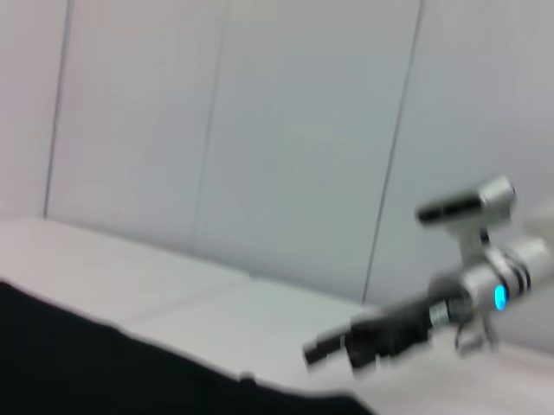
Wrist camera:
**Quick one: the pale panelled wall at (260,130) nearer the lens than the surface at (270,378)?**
No.

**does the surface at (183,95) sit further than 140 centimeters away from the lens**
No.

